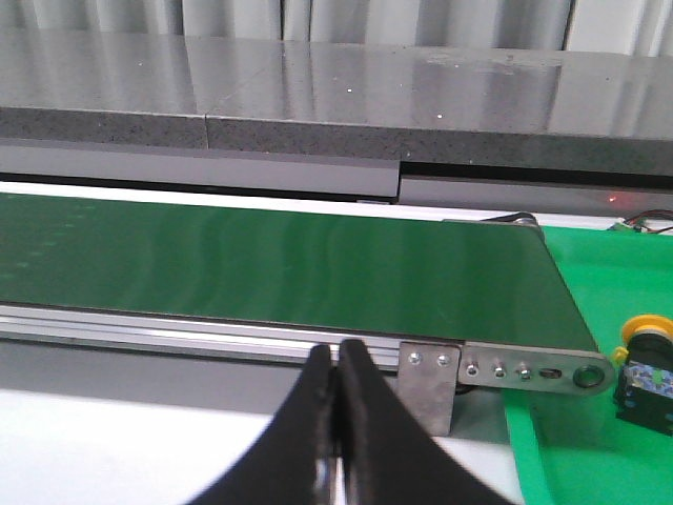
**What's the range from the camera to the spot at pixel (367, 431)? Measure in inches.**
3.1 inches

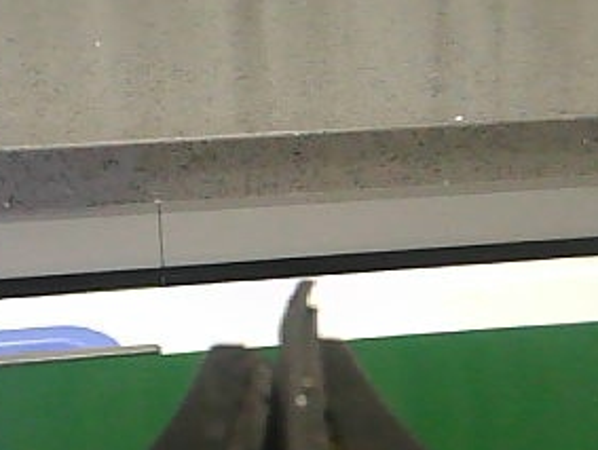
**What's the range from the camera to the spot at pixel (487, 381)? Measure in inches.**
16.4 inches

